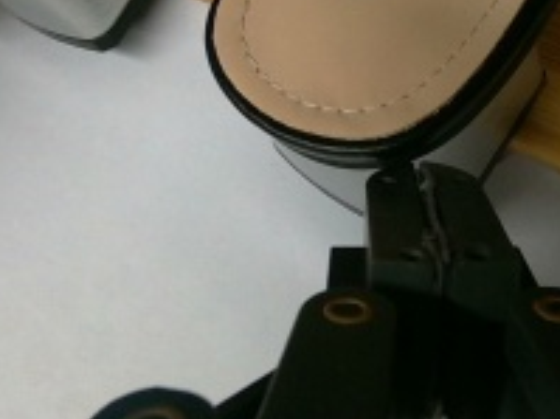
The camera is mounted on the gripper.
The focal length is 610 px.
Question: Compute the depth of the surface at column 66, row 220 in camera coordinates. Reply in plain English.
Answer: The camera sees the surface at column 66, row 220 at a depth of 19.0 centimetres.

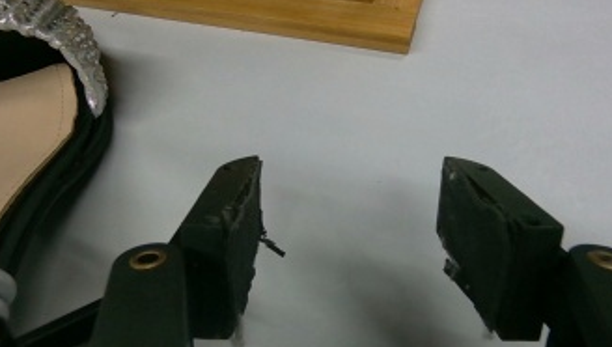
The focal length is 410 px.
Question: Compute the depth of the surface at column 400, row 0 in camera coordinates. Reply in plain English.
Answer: The camera sees the surface at column 400, row 0 at a depth of 18.0 centimetres.

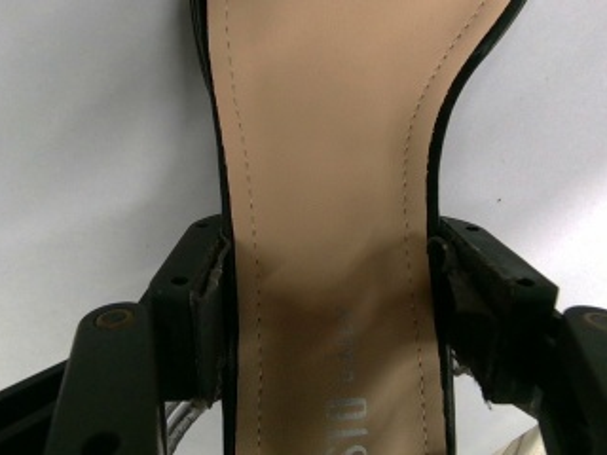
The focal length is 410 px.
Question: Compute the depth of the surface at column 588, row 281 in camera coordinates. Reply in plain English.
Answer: The camera sees the surface at column 588, row 281 at a depth of 14.6 centimetres.

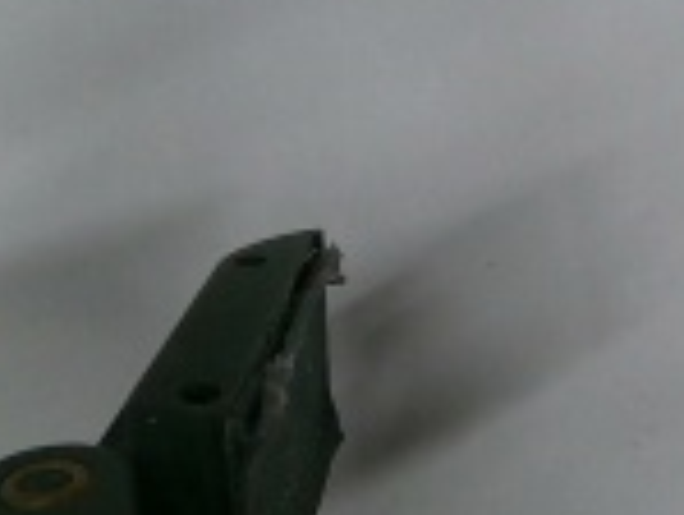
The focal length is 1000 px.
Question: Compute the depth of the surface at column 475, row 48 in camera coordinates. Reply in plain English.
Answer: The camera sees the surface at column 475, row 48 at a depth of 13.5 centimetres.

